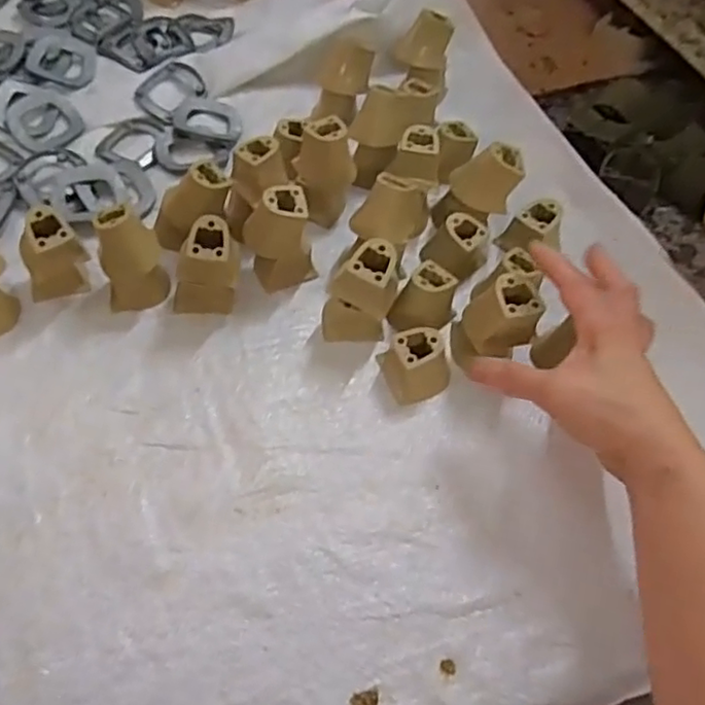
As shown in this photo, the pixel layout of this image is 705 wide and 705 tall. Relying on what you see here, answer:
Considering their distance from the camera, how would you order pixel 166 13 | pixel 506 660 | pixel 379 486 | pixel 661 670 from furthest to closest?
1. pixel 166 13
2. pixel 379 486
3. pixel 506 660
4. pixel 661 670

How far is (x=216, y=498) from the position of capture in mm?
392

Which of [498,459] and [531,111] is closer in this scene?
[498,459]

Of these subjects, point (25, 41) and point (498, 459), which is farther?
point (25, 41)

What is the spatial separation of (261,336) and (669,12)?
1.632 feet

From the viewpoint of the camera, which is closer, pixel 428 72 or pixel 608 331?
pixel 608 331

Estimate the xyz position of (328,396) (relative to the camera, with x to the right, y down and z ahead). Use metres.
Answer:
(-0.020, 0.032, 0.445)

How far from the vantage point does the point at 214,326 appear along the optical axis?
1.532 ft

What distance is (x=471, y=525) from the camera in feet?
1.324

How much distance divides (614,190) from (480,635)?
1.227 feet

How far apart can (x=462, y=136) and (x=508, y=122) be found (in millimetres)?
68

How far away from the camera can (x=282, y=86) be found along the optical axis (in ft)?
2.024

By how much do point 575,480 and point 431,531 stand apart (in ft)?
0.330

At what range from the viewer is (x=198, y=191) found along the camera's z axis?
1.521 ft

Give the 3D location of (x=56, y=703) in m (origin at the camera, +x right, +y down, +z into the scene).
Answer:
(-0.161, 0.190, 0.312)

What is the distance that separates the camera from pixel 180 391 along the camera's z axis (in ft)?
1.412

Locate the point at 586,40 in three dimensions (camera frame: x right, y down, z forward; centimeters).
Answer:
(22.2, -30.6, 70.5)

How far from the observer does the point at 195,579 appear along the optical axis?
36.3 centimetres

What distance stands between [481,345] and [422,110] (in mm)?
249

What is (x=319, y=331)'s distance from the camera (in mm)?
476

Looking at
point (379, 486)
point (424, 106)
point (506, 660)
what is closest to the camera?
point (506, 660)

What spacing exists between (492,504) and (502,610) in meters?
0.064

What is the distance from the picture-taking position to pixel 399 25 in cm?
63.0
